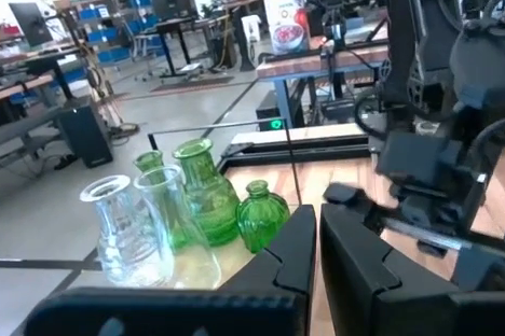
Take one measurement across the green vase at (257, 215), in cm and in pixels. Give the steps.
Real size ≈ 6.3 cm
Endpoints: (242, 235), (274, 194)
Size in pixels = sqrt((274 - 242)^2 + (235 - 194)^2) = 52 px
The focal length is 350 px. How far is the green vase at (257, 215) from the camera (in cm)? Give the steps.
Distance = focal length * real size / size in pixels = 350 * 6.3 / 52 = 42.4 cm
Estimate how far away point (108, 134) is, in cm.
379.8
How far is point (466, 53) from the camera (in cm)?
25.4
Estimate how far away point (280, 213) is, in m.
0.42
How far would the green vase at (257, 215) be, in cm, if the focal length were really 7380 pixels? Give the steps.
Distance = focal length * real size / size in pixels = 7380 * 6.3 / 52 = 894.1 cm
